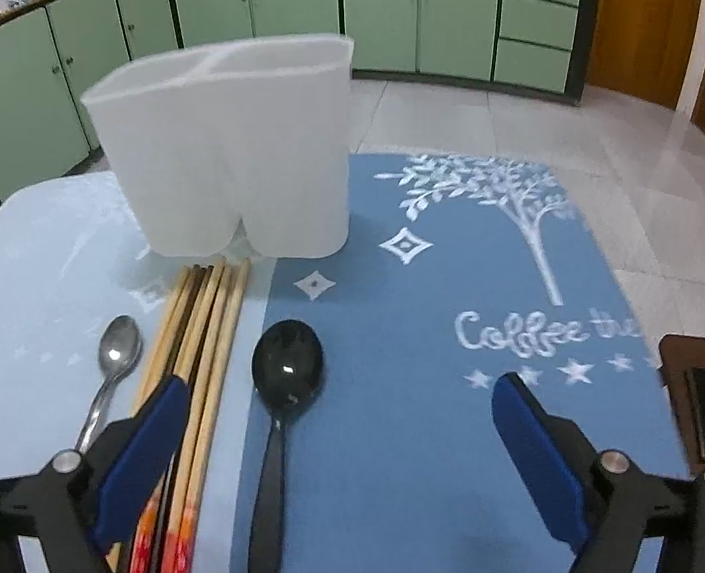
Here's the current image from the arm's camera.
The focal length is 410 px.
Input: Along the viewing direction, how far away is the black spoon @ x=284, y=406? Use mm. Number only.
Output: 176
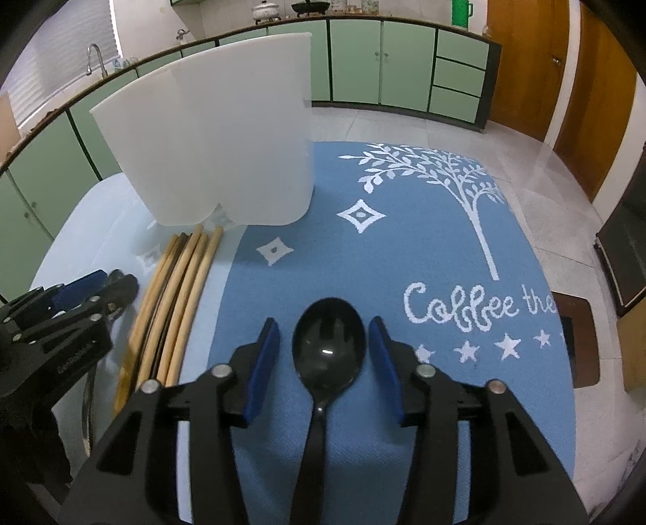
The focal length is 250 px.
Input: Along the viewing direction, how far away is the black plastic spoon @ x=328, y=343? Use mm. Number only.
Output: 105
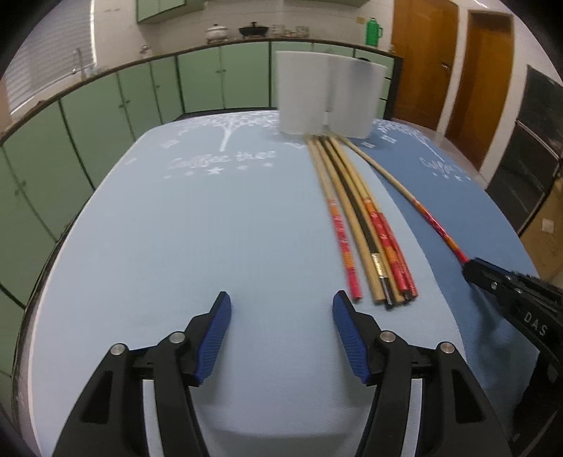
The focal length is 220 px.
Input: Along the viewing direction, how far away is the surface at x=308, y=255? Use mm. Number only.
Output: 148
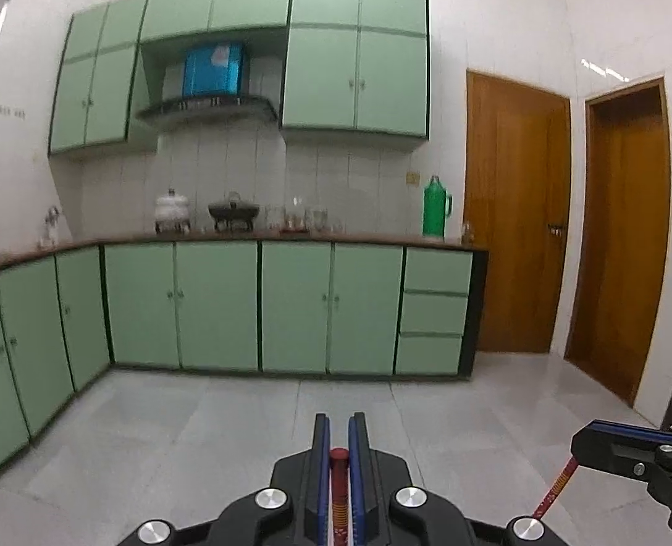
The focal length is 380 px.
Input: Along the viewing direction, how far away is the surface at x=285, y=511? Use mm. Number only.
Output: 68
